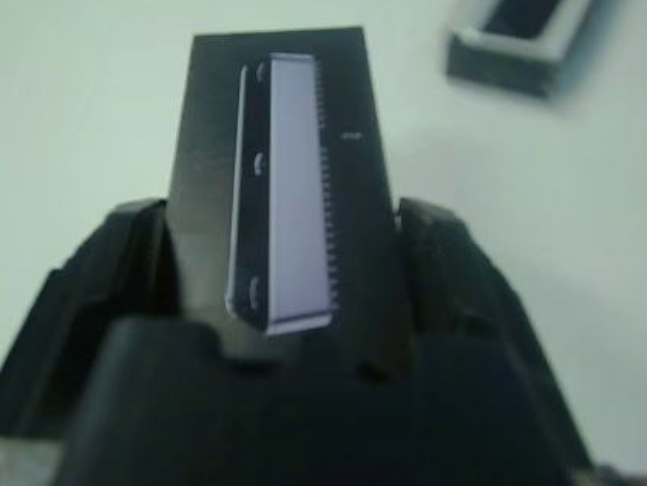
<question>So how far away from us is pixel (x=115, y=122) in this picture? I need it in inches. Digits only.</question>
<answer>10.0</answer>
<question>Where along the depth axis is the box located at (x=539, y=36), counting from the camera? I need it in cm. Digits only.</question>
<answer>20.1</answer>
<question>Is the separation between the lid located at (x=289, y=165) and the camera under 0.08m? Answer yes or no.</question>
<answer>no</answer>
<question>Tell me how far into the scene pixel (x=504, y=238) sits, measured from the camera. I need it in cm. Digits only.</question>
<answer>18.6</answer>
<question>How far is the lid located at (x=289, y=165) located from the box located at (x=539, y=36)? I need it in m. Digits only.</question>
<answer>0.151</answer>
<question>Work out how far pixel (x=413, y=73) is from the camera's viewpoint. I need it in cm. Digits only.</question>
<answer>23.7</answer>
